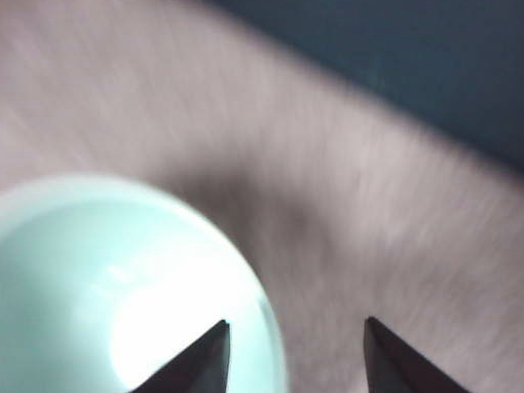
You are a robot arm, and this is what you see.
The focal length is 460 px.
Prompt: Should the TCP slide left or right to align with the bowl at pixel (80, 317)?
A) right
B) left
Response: B)

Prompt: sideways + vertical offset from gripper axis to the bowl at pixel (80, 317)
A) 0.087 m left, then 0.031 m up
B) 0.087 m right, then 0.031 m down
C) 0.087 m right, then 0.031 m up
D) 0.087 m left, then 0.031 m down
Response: D)

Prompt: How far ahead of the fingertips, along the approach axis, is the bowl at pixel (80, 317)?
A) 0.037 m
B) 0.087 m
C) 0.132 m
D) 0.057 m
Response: D)

